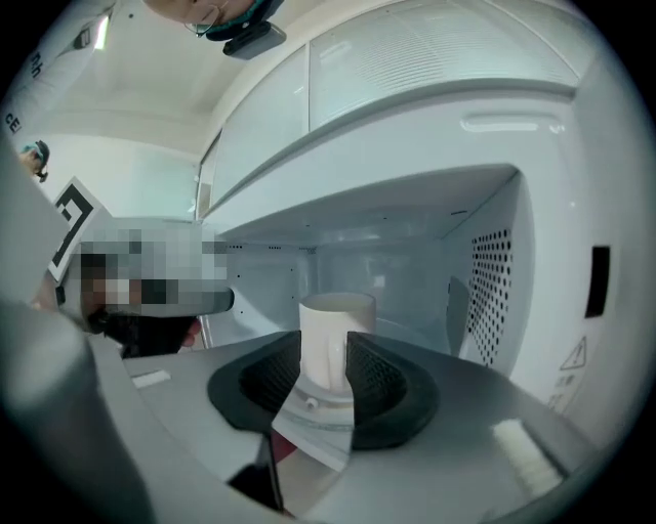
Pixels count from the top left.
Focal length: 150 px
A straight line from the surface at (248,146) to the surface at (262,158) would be 27.3 centimeters long.
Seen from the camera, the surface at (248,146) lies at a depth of 80.3 centimeters.
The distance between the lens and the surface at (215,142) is 138.8 centimeters.
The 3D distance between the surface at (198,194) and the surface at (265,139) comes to 190.8 centimeters.
